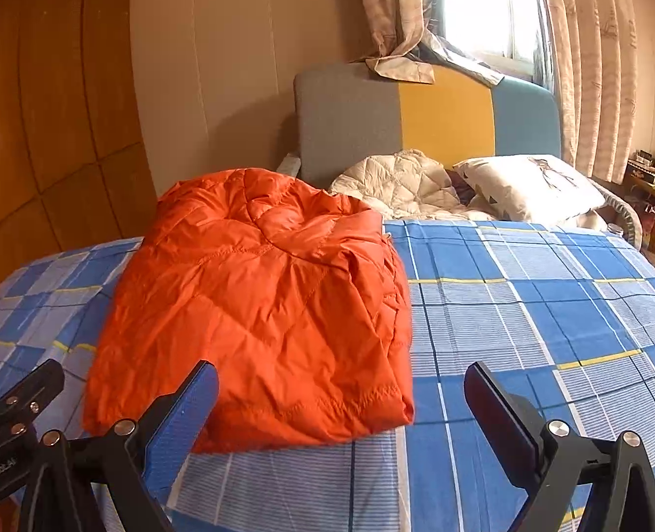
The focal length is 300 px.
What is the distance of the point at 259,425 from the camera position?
0.158 metres

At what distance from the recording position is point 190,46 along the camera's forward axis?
109.1 centimetres

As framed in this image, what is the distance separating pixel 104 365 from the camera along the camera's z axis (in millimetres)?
181

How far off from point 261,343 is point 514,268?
0.387 metres

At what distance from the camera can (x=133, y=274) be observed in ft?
0.801

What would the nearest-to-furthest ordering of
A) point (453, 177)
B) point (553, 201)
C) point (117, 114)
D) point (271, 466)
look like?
1. point (271, 466)
2. point (553, 201)
3. point (453, 177)
4. point (117, 114)

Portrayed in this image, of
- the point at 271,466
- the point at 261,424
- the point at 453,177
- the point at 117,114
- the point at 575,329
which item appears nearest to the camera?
the point at 261,424

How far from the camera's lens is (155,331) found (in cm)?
18.4

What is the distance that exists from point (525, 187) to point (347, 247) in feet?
2.403

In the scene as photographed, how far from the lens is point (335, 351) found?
193mm

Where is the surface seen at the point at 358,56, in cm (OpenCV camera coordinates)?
(12.4, -93.6, 110.8)

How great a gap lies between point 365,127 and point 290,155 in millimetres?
301

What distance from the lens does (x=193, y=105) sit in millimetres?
1269

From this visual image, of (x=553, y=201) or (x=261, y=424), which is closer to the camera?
(x=261, y=424)

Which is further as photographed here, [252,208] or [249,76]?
[249,76]

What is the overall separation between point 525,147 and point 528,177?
0.397 meters

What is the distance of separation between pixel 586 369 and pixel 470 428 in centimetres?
16.9

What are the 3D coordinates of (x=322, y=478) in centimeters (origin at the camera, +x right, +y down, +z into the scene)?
(-0.6, 15.9, 18.7)

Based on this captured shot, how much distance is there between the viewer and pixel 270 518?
159mm

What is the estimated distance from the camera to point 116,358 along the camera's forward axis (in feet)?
0.601

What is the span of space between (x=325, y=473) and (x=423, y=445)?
3.22 inches

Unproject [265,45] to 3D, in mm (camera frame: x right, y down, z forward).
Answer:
(-299, -1018, 1103)

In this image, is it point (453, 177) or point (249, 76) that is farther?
point (249, 76)
